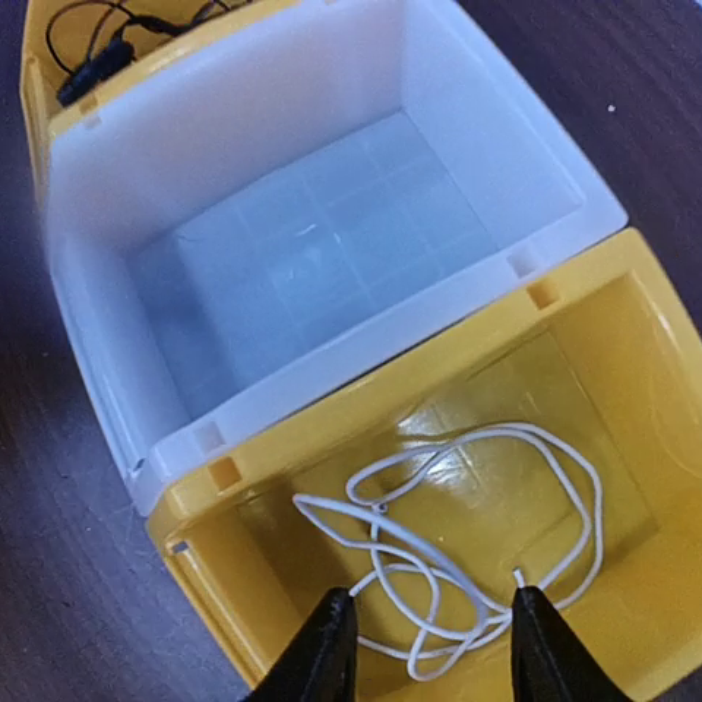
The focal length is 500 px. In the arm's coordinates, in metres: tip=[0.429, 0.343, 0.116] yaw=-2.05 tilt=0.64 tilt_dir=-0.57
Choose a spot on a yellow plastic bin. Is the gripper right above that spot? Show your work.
Yellow plastic bin: pixel (591, 354)
Where the gripper would land: (417, 542)
Gap right in the picture ≈ 0.062 m
Gap up in the picture ≈ 0.067 m
Picture right, in the arm's axes = (cos(yaw), sin(yaw)) = (cos(-2.05), sin(-2.05)) = (-0.461, -0.887)
Picture up, in the arm's axes = (-sin(yaw), cos(yaw)) = (0.887, -0.461)
Move = gap right × picture right + gap up × picture up = 0.062 × (-0.461, -0.887) + 0.067 × (0.887, -0.461) = (0.031, -0.086) m
New position = tip + move = (0.429, 0.343) + (0.031, -0.086) = (0.460, 0.257) m
Length of the move = √(0.031² + (-0.086)²) = 0.091 m
Lined up (within 0.02 m)? 0.091 ≥ 0.02, so no
